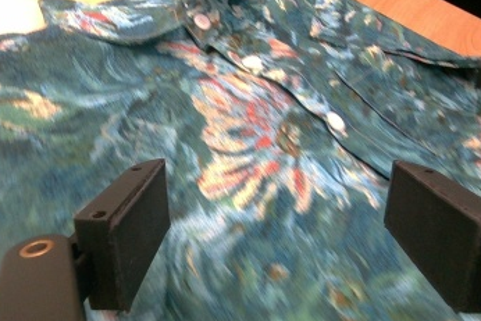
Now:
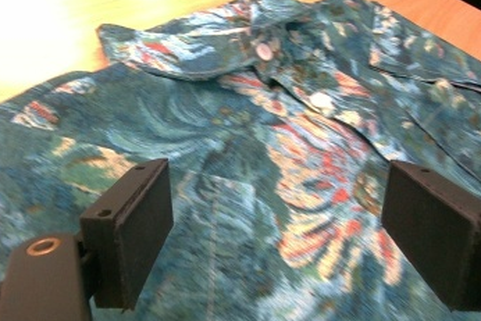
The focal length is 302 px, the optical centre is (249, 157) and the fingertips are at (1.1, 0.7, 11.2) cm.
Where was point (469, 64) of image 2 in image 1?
[405, 35]
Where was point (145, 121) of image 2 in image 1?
[80, 78]
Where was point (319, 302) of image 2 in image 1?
[230, 226]
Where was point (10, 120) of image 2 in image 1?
out of view
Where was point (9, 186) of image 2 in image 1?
out of view
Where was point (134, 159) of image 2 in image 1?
[59, 102]
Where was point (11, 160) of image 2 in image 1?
out of view
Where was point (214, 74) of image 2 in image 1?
[149, 39]
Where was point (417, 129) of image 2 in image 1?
[344, 87]
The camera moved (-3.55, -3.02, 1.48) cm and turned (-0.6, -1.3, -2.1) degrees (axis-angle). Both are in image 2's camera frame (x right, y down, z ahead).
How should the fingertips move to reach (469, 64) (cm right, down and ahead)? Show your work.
Match in image 1: (405, 35)
Lens distortion: small
Corrected for the turn = (405, 35) rotated by (0.6, 1.3, 2.1) degrees = (419, 36)
Disparity in x = 419 - 469 = -50 px
Pixels from centre = 419 - 249 = 170 px
Depth = (focal length * move right - pixels from centre * move ahead) / disparity = (302 * (-3.55) - 170 * 1.48) / (-50) = (-1072.1 - 251.6) / (-50) = -1323.7 / (-50) = 26.5 cm
Right of the camera ~ 19.5 cm
Down from the camera ~ -8.3 cm
Offset = (right, down, depth) - fingertips = (19.5, -8.3, 26.5) - (1.1, 0.7, 11.2) = (18.4, -9.0, 15.3) cm
Between the fingers? no
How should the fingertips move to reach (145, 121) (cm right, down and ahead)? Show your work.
Match in image 1: (80, 78)
Lens distortion: small
Corrected for the turn = (80, 78) rotated by (0.6, 1.3, 2.1) degrees = (91, 70)
Disparity in x = 91 - 145 = -54 px
Pixels from centre = 91 - 249 = -158 px
Depth = (focal length * move right - pixels from centre * move ahead) / disparity = (302 * (-3.55) - (-158) * 1.48) / (-54) = (-1072.1 - (-233.84)) / (-54) = -838.26 / (-54) = 15.5 cm
Right of the camera = (x - centre x) * depth / focal length = (145 - 249) * 15.5 / 302 = -5.3 cm
Down from the camera = (y - centre y) * depth / focal length = (121 - 157) * 15.5 / 302 = -1.8 cm
Offset = (right, down, depth) - fingertips = (-5.3, -1.8, 15.5) - (1.1, 0.7, 11.2) = (-6.4, -2.5, 4.3) cm
Between the fingers? no
